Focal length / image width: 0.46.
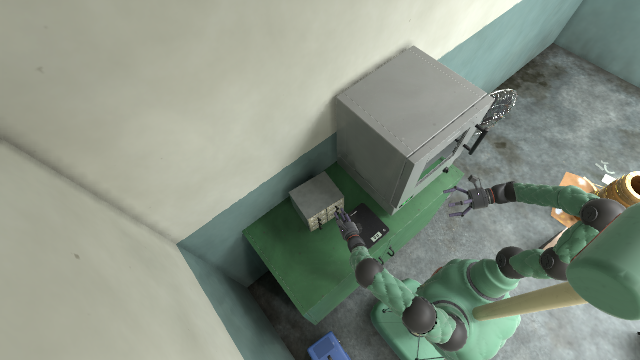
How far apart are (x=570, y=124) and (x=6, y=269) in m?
3.898

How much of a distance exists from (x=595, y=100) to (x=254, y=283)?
3.740 meters

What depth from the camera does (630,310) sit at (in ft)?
1.600

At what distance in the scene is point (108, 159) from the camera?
870mm

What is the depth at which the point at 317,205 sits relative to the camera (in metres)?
1.543

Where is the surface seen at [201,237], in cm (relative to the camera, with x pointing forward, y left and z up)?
(147.7, 57.1, -27.7)

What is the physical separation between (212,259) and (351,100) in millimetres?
1143

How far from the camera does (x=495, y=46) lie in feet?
7.659

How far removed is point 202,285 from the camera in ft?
4.319

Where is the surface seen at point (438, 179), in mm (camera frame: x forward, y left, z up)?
(1782, -689, 3)

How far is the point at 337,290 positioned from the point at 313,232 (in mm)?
342

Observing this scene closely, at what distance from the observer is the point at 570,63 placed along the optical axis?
3349 mm

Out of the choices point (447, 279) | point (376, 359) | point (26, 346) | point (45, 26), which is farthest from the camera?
point (376, 359)

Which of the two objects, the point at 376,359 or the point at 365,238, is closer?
the point at 365,238

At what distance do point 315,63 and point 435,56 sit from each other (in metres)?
0.970

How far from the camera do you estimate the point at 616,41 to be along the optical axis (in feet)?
10.055

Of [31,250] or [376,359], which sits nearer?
[31,250]

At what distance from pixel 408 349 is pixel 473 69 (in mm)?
2084

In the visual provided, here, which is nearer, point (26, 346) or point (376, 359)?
point (26, 346)

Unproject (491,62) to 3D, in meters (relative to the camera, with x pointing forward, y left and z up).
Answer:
(2.541, -1.422, 0.974)

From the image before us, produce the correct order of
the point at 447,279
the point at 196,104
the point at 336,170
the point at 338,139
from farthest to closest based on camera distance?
the point at 336,170 > the point at 338,139 > the point at 447,279 > the point at 196,104

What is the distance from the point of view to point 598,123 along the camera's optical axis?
2.963 metres

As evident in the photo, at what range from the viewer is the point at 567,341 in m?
2.133
